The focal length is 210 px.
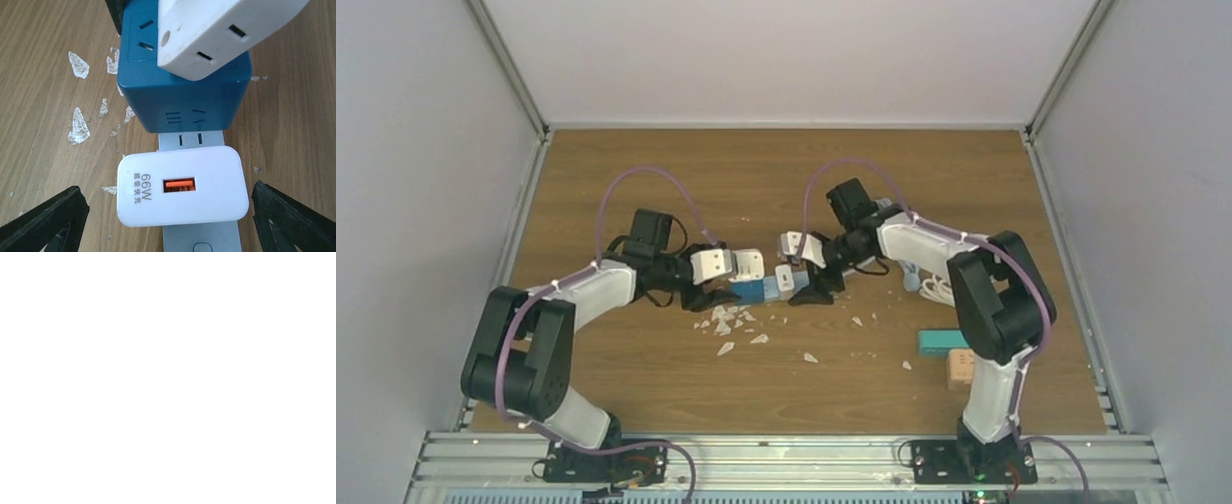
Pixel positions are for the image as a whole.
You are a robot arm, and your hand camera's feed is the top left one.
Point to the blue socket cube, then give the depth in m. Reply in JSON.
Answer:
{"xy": [183, 96], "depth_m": 0.095}

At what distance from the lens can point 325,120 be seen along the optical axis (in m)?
0.172

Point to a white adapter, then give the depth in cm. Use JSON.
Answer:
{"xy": [225, 27], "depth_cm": 5.4}

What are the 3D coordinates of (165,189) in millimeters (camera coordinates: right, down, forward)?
(-1, 24, 80)

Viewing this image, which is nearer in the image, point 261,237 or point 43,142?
point 261,237

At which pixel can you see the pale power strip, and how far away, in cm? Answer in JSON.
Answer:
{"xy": [199, 141], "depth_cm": 13.8}

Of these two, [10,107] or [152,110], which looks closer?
[152,110]

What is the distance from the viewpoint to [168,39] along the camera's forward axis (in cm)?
7.6

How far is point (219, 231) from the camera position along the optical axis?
4.47 inches

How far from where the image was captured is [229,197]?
7.8cm

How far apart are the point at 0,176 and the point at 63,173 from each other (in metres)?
0.050

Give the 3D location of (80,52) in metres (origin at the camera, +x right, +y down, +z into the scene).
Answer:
(-0.088, -0.074, 0.203)

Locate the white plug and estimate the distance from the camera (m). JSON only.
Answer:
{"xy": [183, 192], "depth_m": 0.079}

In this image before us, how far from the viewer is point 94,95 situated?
184 mm

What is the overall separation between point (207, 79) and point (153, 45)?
3.0cm

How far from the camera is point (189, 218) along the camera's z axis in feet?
0.248

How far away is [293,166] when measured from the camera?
0.520 feet

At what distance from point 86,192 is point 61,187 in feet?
0.067

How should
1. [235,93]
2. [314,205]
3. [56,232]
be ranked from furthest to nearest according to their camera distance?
[314,205]
[235,93]
[56,232]

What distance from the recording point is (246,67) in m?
0.086

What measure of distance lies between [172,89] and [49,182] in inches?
5.10
